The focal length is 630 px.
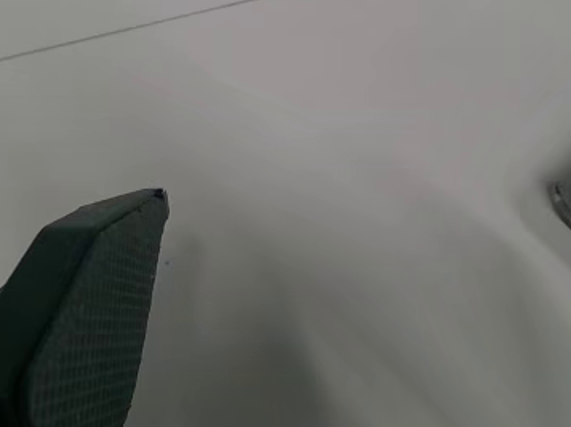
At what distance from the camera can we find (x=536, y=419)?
0.12 m

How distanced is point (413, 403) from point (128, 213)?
70 mm

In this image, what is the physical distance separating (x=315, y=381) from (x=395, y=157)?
0.06 metres

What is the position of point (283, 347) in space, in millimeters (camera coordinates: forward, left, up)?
(131, 0, -27)

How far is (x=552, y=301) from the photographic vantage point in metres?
0.14

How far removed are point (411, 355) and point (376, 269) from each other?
21 mm

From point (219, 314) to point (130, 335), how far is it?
0.05 m

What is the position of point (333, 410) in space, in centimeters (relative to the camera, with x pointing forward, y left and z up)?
(12.4, -0.9, -3.8)

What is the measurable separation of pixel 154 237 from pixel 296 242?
0.05 m

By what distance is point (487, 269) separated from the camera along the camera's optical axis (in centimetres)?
14.4

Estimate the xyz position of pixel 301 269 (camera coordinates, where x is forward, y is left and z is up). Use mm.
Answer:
(141, -4, -12)

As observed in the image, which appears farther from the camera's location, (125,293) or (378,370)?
(378,370)

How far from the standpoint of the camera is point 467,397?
4.97 inches

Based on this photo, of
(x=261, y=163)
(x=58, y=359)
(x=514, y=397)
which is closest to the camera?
(x=58, y=359)

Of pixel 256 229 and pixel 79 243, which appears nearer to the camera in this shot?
pixel 79 243

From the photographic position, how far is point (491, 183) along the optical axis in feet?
0.52

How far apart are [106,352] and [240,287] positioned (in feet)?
0.20

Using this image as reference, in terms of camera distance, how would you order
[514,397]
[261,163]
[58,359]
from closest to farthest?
[58,359], [514,397], [261,163]

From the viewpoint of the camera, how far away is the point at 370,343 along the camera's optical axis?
5.21 inches

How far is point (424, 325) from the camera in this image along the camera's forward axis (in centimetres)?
13.5

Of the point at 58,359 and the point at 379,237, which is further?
the point at 379,237

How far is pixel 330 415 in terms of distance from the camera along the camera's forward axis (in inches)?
4.87

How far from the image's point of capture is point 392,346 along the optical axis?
0.13m
